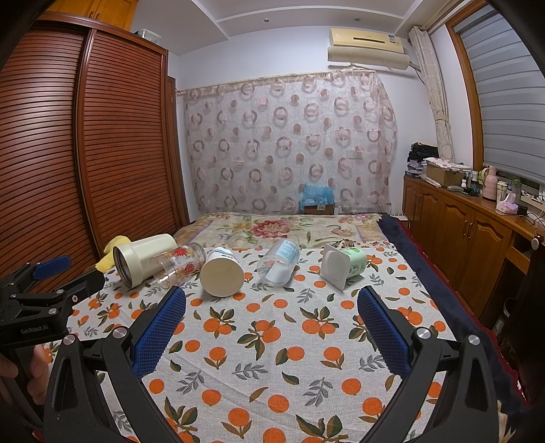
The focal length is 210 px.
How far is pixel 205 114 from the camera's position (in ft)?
6.73

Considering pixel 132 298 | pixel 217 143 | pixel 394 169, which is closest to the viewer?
pixel 132 298

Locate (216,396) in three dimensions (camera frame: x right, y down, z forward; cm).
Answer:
(-5.7, 17.4, 16.3)

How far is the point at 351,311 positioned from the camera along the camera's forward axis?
27.3 cm

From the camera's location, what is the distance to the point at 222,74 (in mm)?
1874

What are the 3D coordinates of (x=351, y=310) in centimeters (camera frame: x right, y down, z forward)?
(11.6, 11.7, 27.4)

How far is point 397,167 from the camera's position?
1.91 meters

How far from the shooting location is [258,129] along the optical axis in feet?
6.72

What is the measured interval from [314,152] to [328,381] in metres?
2.14

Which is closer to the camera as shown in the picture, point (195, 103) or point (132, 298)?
point (132, 298)

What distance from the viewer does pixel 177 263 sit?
355 millimetres

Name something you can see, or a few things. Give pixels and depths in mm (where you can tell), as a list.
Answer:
- floral blanket (290,232): 1300 mm
- white paper cup (221,273): 321 mm
- cream tumbler (143,259): 352 mm
- wooden sideboard (470,239)
- clear plastic cup (279,261)

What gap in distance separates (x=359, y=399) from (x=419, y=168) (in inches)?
86.00

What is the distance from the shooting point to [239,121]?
2042 mm

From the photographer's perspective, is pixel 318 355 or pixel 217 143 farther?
pixel 217 143

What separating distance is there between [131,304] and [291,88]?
2266mm

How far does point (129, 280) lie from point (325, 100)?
2221 mm

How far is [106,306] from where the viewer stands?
0.946ft
